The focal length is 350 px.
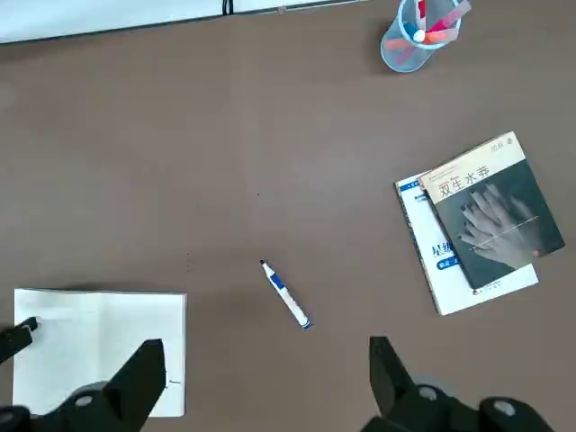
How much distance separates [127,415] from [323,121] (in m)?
0.541

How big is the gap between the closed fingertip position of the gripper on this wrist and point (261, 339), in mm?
467

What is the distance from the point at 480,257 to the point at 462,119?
235mm

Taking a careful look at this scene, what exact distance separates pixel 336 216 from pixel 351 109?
0.183 meters

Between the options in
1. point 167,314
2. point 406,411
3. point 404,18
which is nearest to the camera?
point 406,411

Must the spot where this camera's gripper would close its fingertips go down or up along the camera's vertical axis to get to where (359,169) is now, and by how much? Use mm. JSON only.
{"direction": "up", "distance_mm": 136}

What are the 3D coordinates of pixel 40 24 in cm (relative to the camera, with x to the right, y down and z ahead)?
(-41.5, -32.3, 58.0)

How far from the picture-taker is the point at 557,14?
1.921ft

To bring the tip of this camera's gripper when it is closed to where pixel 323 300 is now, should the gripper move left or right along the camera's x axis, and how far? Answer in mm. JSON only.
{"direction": "right", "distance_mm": 67}

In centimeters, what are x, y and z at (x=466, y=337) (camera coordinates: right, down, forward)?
(30.6, 20.6, 59.6)

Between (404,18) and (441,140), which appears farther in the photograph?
(441,140)

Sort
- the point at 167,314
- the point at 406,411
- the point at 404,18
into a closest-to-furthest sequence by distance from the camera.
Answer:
the point at 406,411 < the point at 404,18 < the point at 167,314

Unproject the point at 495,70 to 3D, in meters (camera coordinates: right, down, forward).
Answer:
(0.351, -0.250, 0.587)

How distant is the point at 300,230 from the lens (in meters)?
0.591

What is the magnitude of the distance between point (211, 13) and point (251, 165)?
264mm

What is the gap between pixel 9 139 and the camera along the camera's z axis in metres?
0.587

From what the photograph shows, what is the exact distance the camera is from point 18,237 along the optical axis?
23.17 inches

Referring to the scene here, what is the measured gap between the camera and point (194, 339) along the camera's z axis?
23.39 inches

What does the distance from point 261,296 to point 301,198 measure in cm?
18.0

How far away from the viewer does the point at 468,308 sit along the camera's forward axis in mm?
594

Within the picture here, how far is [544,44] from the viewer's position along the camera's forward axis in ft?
1.924

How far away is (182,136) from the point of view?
1.928 ft

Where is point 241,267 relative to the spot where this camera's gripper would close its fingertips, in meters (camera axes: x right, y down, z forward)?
(-0.072, 0.030, 0.436)

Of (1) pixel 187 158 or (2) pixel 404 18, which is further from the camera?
(1) pixel 187 158

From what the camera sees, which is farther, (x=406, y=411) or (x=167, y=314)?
(x=167, y=314)

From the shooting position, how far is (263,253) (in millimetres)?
591

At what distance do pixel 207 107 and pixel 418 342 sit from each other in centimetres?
53.8
